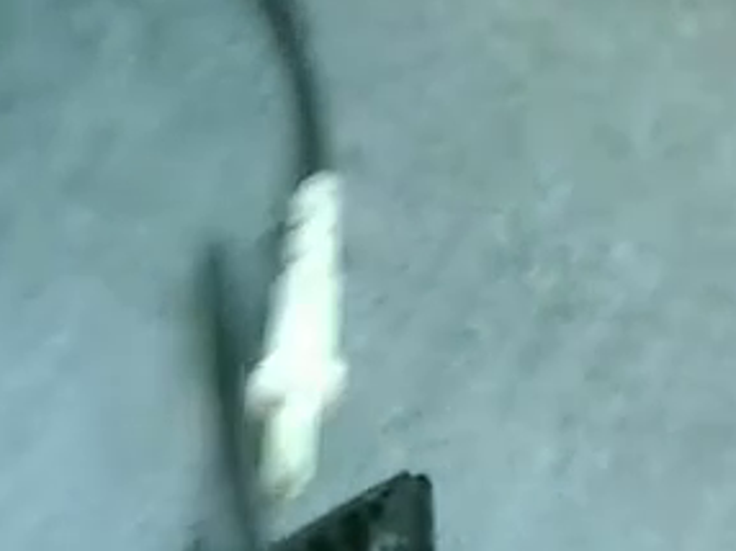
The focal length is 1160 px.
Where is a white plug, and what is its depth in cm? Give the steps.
Position in the image: (294, 384)
Opposite edges: (270, 494), (339, 198)
Apparent span = √((339 − 270)² + (494 − 198)²) = 304 px
Actual span ≈ 5.7 cm
Depth = focal length × actual span / apparent span = 1160 × 5.7 / 304 = 21.8 cm
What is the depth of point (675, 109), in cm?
24.5
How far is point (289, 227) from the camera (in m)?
0.219
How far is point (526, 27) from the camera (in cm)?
23.8
